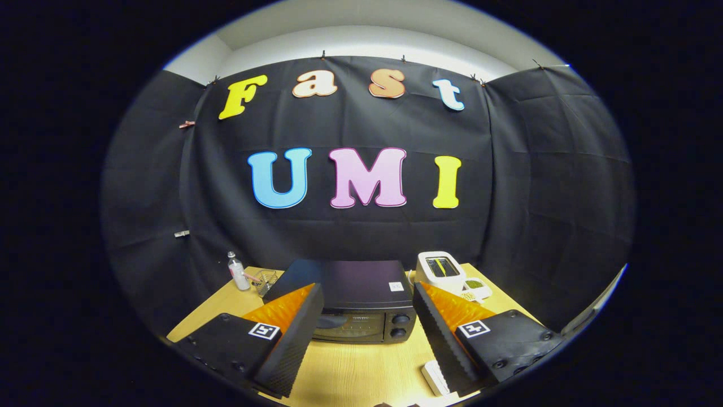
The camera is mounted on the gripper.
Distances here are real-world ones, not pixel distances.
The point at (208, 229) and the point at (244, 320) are 100.8 cm apart.
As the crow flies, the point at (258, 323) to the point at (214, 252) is 103.8 cm.
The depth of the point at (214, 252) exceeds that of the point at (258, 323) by 66.3 cm.
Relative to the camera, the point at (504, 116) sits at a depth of 76.4 cm.
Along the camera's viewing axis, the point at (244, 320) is 6.3 cm out.
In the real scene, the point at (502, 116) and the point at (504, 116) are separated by 1.3 cm, point to point.
